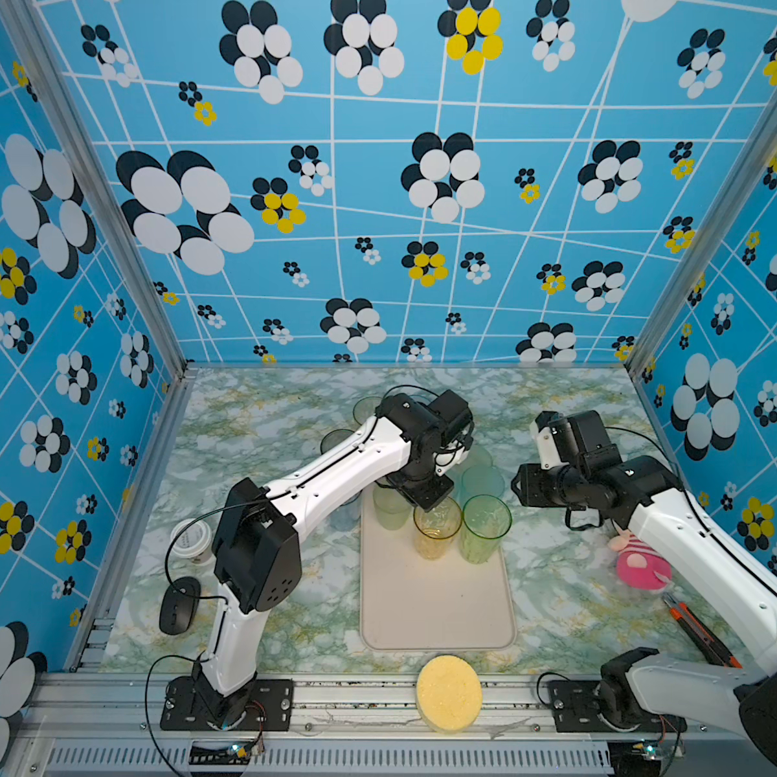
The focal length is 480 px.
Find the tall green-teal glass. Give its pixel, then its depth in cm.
(485, 479), 88.3 cm
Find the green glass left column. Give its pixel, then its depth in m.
(482, 514), 0.845 m
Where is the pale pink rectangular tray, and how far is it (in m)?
(414, 601), 0.844 m
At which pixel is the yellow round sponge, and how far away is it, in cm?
(450, 697), 73.2 cm
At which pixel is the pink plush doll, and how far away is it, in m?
(639, 565), 0.830 m
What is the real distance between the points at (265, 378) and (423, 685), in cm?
77.9
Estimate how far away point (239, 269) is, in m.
1.060
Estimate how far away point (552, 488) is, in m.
0.689
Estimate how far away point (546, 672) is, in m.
0.769
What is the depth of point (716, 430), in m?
0.985
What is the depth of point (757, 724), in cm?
43.8
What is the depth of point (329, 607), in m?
0.855
